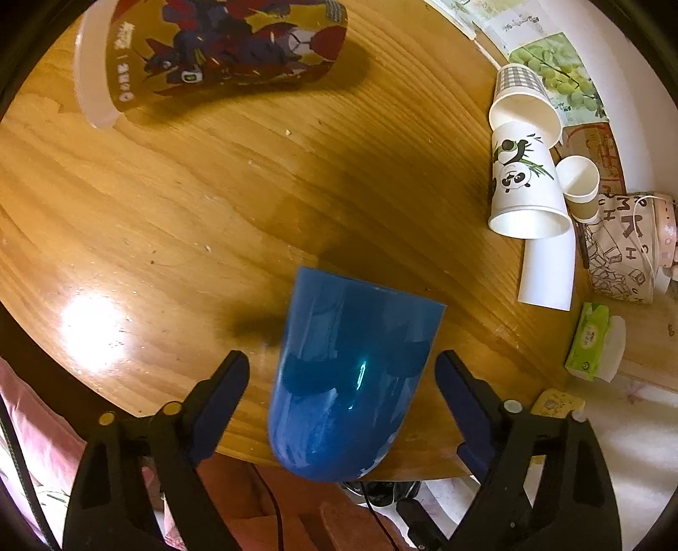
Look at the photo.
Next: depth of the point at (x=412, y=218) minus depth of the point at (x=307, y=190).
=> Relative to the point at (x=307, y=190), the point at (x=412, y=218) is further back by 2.6 centimeters.
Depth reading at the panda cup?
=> From the viewpoint of this photo, the panda cup is 13.7 centimeters away.
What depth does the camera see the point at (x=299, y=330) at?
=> From the viewpoint of this photo, the point at (x=299, y=330) is 10.2 centimeters away.
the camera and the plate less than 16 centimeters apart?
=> I don't see a plate.
